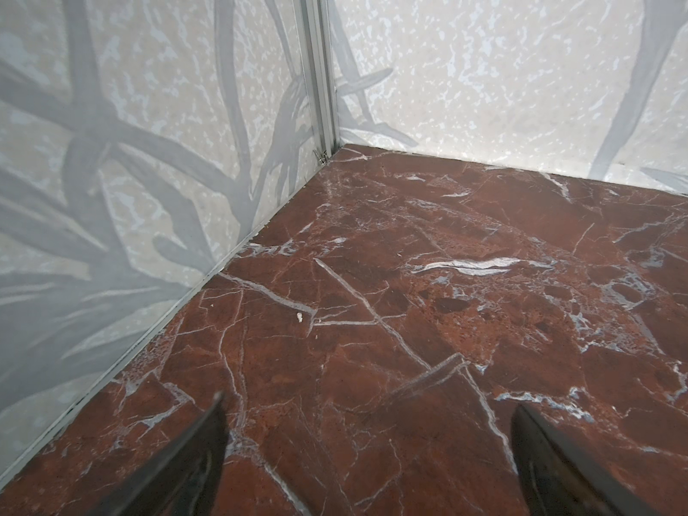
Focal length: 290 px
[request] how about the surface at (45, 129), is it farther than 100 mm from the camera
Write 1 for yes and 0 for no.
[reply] 1
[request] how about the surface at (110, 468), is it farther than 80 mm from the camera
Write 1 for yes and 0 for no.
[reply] 1
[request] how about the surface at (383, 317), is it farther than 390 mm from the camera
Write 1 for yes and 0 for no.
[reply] 0
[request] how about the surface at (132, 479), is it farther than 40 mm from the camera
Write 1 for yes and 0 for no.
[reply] 1
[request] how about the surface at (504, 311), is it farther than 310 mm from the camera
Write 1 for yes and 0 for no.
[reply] 0
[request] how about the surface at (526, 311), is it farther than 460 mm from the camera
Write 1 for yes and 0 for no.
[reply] 0
